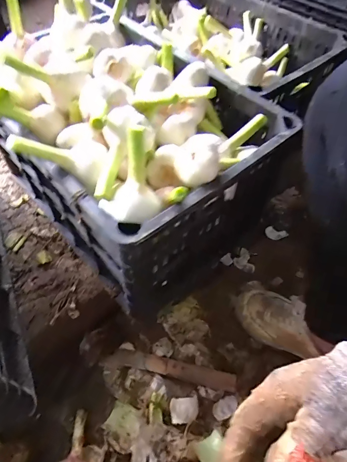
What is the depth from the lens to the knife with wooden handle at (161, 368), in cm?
53.7
